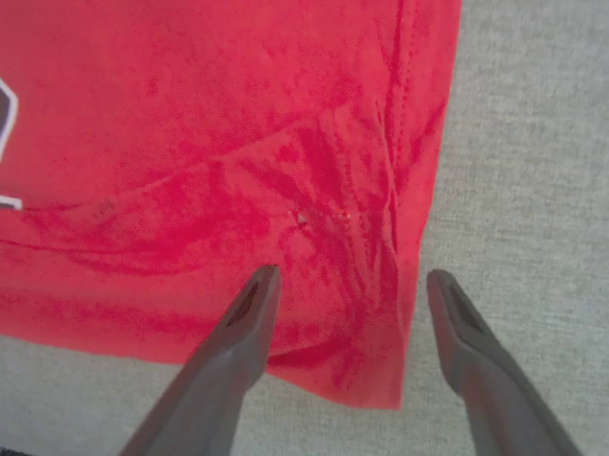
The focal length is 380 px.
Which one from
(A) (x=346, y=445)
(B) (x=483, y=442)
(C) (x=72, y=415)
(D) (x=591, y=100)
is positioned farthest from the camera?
(C) (x=72, y=415)

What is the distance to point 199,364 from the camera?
73 mm

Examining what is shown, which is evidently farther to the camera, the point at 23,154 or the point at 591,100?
the point at 23,154

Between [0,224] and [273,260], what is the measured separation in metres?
0.105

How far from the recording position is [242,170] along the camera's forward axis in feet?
0.391

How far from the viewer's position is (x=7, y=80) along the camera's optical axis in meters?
0.138

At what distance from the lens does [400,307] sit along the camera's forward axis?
0.115m

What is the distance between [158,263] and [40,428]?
97mm

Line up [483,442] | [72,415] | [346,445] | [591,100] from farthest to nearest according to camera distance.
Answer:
[72,415] → [346,445] → [591,100] → [483,442]

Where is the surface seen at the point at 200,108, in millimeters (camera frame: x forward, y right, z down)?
(122, -32, -37)

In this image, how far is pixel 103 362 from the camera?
147 millimetres

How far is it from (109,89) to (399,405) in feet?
0.466

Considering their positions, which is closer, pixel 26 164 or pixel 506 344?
pixel 506 344

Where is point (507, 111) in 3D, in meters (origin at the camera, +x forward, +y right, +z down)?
(0.104, 0.058, -0.034)

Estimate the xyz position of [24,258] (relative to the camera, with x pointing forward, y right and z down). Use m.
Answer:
(0.144, -0.101, 0.011)

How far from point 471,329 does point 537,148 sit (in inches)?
2.35

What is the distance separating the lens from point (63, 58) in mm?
132

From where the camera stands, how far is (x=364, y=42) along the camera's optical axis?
0.108 metres

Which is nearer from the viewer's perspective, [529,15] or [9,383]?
[529,15]

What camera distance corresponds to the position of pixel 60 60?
133 millimetres

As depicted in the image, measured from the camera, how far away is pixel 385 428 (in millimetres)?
125

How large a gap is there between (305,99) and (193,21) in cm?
4.3

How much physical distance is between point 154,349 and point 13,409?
0.078 meters
